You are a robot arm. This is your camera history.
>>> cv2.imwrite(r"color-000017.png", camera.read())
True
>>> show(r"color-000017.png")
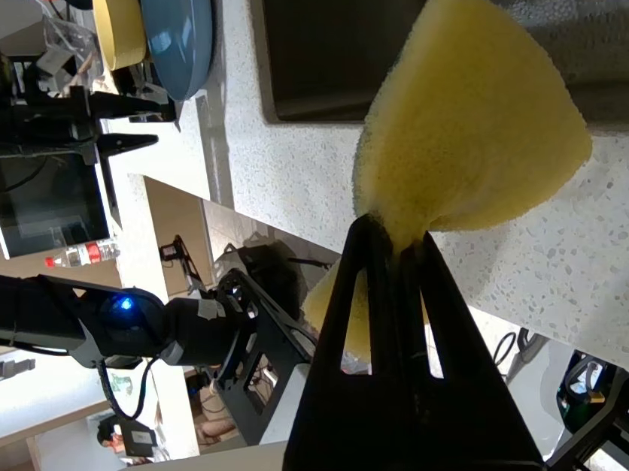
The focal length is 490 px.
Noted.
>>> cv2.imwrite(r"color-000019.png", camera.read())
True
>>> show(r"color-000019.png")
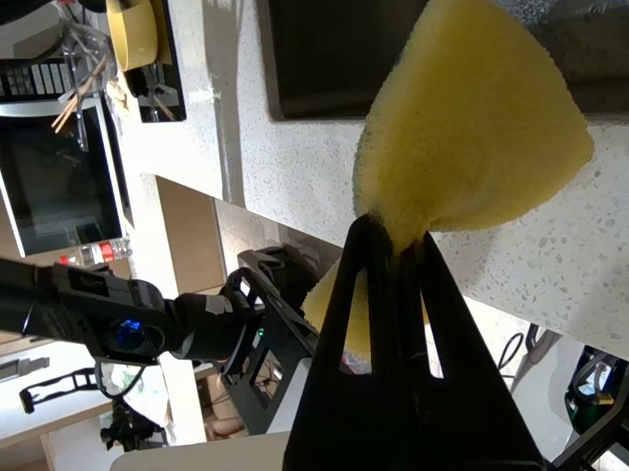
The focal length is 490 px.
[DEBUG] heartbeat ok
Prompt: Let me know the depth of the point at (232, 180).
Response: 589 millimetres.

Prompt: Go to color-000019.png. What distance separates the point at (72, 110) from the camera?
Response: 1243 millimetres.

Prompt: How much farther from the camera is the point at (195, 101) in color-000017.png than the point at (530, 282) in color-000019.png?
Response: 381 millimetres.

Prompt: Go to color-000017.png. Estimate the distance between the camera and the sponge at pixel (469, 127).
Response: 110 millimetres.

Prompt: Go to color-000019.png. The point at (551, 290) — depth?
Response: 224 millimetres.

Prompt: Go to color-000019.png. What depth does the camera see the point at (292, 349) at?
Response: 557 millimetres.

